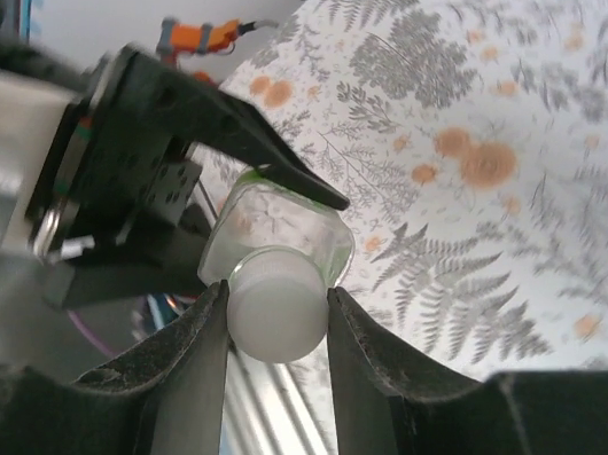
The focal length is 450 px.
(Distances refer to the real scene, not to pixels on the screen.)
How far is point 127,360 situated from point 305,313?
0.216 feet

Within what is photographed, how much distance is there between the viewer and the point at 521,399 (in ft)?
0.114

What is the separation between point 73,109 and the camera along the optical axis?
6.10 inches

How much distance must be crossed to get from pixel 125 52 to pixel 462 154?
341mm

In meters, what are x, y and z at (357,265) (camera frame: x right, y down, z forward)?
(0.050, 0.036, 0.432)

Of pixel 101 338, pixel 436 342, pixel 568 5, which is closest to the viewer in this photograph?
pixel 436 342

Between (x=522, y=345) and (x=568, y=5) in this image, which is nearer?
(x=522, y=345)

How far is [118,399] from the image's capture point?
0.046 metres

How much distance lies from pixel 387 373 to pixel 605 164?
1.190 feet

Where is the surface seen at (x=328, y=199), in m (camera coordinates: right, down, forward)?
(0.012, -0.013, 0.217)

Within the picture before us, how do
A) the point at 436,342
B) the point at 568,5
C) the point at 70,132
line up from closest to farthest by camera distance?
the point at 70,132, the point at 436,342, the point at 568,5

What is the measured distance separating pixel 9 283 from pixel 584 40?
0.862 meters

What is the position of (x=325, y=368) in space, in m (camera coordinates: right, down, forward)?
(0.019, 0.128, 0.409)

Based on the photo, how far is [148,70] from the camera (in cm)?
14.9

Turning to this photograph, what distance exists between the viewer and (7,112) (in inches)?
5.20

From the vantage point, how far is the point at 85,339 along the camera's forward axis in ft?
1.938

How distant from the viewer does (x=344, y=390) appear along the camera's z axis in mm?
102

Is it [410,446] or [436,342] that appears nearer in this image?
[410,446]

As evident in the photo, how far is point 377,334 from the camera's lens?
0.326 ft

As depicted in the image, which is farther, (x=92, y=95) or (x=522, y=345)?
(x=522, y=345)

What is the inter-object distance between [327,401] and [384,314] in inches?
3.63

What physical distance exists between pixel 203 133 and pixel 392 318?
27.4 cm

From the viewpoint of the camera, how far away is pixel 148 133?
0.181 metres
